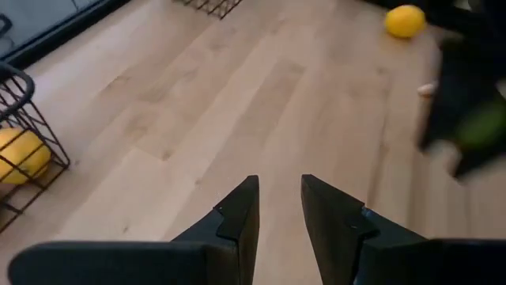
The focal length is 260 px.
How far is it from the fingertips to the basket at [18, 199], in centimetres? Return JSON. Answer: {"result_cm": 29.9}
